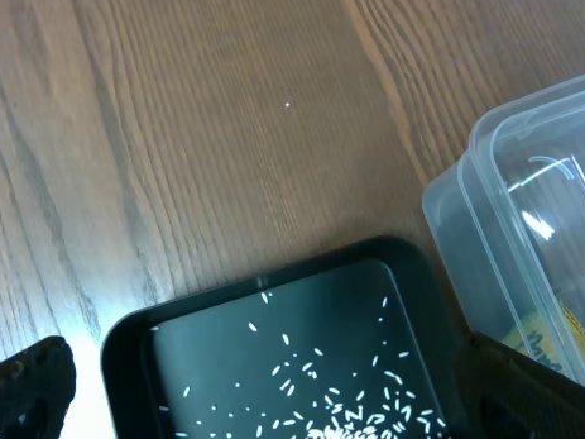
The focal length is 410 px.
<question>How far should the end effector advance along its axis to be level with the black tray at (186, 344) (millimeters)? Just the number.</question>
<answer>124</answer>
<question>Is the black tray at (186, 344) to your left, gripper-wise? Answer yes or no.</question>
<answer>Yes.</answer>
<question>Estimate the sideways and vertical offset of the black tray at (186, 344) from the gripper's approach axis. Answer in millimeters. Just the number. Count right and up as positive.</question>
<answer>(-46, -115)</answer>
